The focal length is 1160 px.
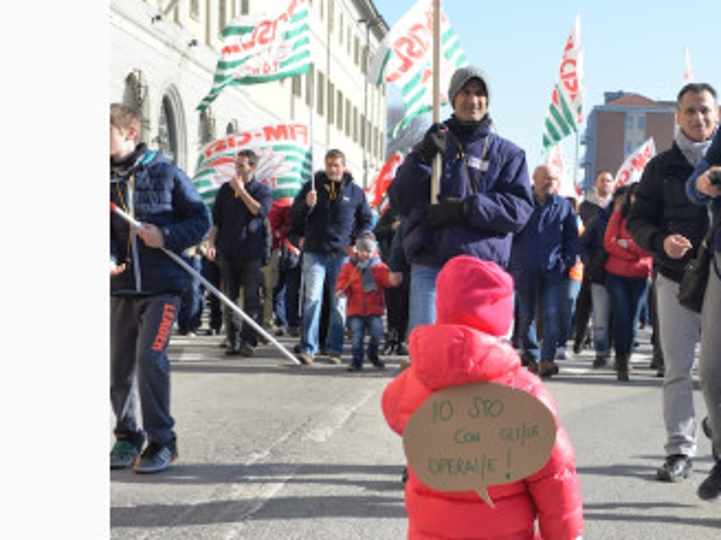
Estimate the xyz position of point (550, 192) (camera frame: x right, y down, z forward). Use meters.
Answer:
(1.79, -0.74, 10.81)

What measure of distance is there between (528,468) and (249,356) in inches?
362

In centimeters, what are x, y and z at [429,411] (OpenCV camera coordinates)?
(15, 30, 244)

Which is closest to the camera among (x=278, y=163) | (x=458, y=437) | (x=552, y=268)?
(x=458, y=437)

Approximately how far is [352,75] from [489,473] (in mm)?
55400

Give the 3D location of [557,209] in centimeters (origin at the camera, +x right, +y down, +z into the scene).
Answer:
(185, -57, 1076)

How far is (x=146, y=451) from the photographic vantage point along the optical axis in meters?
5.79

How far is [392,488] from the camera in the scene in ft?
17.8

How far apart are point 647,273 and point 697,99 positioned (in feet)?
15.3

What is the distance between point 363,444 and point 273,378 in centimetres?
321

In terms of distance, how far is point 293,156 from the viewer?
42.3 feet

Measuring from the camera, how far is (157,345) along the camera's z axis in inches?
228

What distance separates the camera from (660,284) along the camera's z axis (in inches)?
230

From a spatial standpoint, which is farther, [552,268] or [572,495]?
[552,268]

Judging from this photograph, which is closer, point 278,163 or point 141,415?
point 141,415

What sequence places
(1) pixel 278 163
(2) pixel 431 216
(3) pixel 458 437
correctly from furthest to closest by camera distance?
(1) pixel 278 163, (2) pixel 431 216, (3) pixel 458 437

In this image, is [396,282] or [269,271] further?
[269,271]

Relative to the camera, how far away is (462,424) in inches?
95.2

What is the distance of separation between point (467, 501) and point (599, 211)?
9604 mm

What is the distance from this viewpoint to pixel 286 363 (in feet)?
36.5

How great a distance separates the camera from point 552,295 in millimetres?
10689

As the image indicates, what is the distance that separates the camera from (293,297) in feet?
51.2

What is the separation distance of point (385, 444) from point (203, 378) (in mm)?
3305
